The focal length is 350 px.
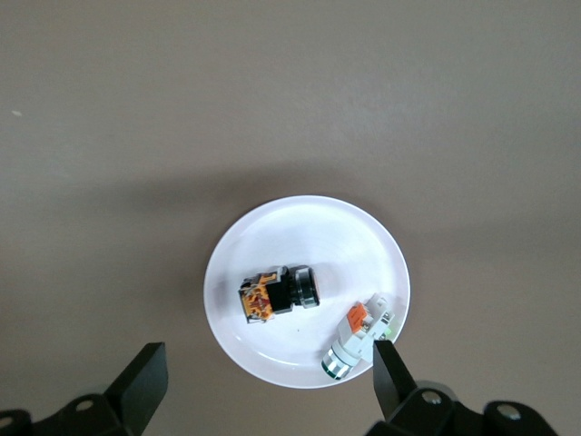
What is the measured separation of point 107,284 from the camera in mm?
332

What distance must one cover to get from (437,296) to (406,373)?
0.238 m

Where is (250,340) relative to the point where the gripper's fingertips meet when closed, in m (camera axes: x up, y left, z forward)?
(-0.056, 0.030, 0.174)

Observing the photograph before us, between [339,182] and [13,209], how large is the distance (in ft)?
0.978

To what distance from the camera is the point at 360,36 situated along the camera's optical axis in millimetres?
290

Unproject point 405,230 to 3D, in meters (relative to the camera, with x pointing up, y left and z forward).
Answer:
(-0.010, -0.103, 0.322)

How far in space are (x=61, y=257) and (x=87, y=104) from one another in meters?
0.143

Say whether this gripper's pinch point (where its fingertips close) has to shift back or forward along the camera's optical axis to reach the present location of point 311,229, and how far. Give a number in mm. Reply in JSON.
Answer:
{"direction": "forward", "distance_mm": 154}

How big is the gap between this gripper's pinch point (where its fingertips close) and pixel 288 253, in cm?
16.2

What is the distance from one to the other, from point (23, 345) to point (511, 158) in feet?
1.624

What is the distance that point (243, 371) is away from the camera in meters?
0.350

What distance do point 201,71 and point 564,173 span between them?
0.331 meters

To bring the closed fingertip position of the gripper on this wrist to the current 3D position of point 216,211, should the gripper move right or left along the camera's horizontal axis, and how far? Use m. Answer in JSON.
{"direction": "left", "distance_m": 0.058}

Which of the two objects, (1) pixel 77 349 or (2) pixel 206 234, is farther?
(1) pixel 77 349

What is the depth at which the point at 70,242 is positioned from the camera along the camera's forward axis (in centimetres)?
32.3

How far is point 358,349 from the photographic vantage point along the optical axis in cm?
30.4

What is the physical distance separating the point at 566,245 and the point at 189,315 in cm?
36.2

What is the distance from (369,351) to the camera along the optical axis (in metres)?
0.304

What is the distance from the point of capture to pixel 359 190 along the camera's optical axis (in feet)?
1.034

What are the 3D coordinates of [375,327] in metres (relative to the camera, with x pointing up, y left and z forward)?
(-0.093, -0.071, 0.301)

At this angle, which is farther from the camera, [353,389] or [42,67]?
[353,389]

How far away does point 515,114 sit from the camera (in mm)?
302

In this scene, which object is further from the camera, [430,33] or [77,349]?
[77,349]

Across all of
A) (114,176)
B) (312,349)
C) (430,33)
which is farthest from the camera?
(312,349)

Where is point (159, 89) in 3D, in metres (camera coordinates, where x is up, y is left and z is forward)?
(0.111, 0.114, 0.298)

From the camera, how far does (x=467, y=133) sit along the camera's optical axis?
1.001 ft

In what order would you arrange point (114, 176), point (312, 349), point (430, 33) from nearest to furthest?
point (430, 33) < point (114, 176) < point (312, 349)
